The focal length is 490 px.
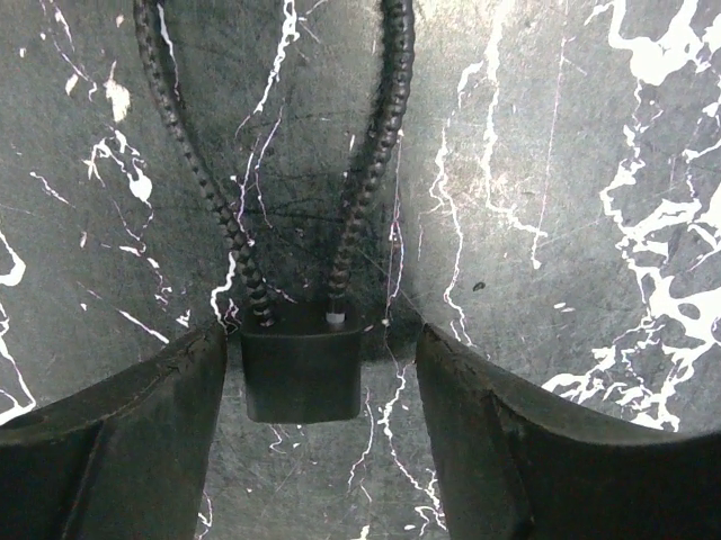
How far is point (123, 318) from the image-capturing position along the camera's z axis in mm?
142

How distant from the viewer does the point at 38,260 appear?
0.429ft

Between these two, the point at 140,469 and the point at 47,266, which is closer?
the point at 140,469

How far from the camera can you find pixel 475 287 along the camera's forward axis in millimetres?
149

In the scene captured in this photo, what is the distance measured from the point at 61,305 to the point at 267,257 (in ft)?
0.209

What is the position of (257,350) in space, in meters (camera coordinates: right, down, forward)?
(-0.028, 0.022, 0.132)

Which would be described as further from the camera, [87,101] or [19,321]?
[19,321]

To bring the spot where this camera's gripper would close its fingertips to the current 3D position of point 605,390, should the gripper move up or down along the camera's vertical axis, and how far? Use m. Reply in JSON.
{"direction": "down", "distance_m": 0.023}

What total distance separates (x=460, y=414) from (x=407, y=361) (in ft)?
0.182

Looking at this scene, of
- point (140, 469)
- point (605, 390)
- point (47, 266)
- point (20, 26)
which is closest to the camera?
point (140, 469)

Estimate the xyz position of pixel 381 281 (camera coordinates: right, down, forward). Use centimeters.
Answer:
(0.6, 0.3, 14.5)

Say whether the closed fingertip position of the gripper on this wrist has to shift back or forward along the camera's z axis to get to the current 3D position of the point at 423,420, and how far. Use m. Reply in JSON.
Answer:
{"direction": "forward", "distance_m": 0.023}

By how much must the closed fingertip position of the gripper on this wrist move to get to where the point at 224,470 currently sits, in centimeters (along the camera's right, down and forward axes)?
(-3.7, 5.5, 2.6)

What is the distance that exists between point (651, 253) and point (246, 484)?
0.157 meters

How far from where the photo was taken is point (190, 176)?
12.5 centimetres

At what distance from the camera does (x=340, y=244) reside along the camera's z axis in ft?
0.445

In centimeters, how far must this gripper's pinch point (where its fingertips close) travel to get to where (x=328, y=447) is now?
5.1

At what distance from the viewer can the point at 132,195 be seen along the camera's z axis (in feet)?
0.411

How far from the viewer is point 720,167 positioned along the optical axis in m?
0.139

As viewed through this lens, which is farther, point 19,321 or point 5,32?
point 19,321

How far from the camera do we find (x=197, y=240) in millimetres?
133

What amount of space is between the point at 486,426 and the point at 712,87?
0.353 ft

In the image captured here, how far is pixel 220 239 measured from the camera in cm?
13.4

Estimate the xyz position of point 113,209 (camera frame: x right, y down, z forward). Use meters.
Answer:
(-0.067, -0.016, 0.127)

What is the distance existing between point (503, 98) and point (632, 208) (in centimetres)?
5.2

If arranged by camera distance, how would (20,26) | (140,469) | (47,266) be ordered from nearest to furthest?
1. (140,469)
2. (20,26)
3. (47,266)

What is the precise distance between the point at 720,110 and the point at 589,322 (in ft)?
0.220
